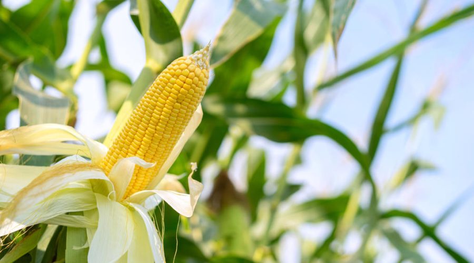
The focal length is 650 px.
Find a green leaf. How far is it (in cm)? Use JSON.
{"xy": [277, 122], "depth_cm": 106.7}
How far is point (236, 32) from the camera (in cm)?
88.3
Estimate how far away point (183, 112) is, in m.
0.713
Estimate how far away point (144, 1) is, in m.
0.793
